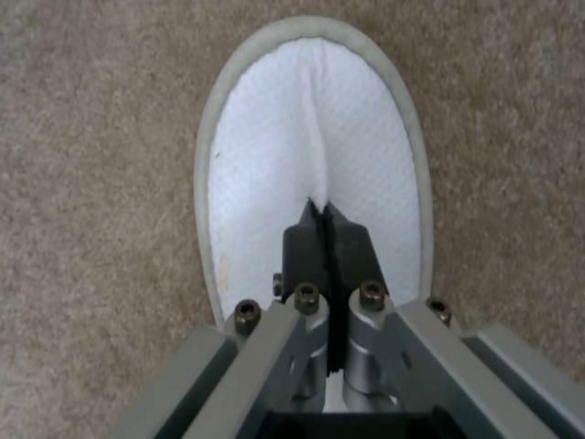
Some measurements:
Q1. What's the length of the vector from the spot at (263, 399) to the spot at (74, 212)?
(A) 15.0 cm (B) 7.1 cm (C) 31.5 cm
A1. A

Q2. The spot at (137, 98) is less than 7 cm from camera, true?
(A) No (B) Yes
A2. A

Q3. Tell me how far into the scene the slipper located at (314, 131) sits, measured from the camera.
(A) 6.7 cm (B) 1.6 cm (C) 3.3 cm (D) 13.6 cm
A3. D

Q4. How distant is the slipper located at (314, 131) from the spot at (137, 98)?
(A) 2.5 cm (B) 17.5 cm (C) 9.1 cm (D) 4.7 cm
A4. C

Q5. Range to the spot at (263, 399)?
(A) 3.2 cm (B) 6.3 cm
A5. B

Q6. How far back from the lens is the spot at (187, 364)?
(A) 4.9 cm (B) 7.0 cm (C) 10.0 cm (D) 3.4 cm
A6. B

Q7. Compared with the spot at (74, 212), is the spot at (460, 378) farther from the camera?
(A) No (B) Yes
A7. A

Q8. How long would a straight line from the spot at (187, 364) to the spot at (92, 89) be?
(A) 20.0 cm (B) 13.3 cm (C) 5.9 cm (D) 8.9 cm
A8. B

